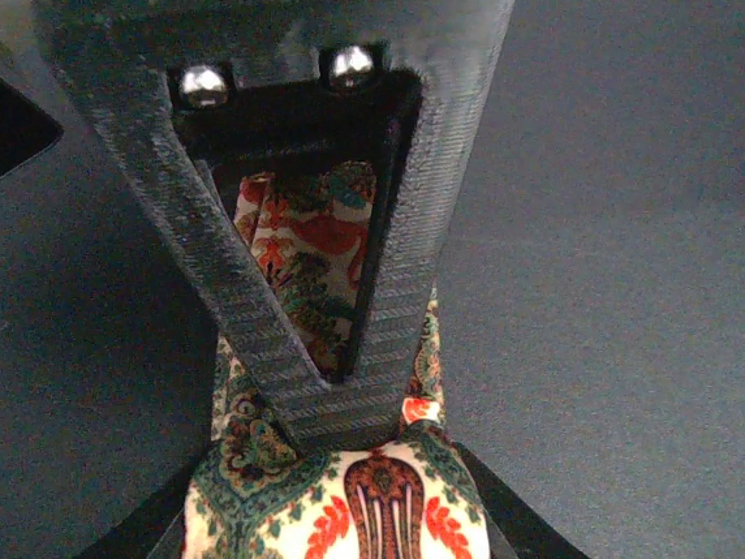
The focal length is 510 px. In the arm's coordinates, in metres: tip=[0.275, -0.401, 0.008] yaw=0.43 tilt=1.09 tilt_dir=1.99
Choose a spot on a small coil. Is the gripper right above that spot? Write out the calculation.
Small coil: pixel (344, 525)
Where the gripper would land: (335, 471)
Error right in the picture ≈ 0.002 m
Error up in the picture ≈ -0.015 m
Picture right, in the arm's axes = (cos(yaw), sin(yaw)) = (cos(0.43), sin(0.43)) = (0.909, 0.417)
Picture up, in the arm's axes = (-sin(yaw), cos(yaw)) = (-0.417, 0.909)
Move = error right * picture right + error up * picture up = 0.002 * (0.909, 0.417) + (-0.015) * (-0.417, 0.909) = (0.008, -0.013) m
New position = tip + move = (0.275, -0.401) + (0.008, -0.013) = (0.283, -0.414) m
Distance to move = sqrt(0.008^2 + (-0.013)^2) = 0.015 m
Lined up (within 0.02 m)? 0.015 < 0.02, so yes
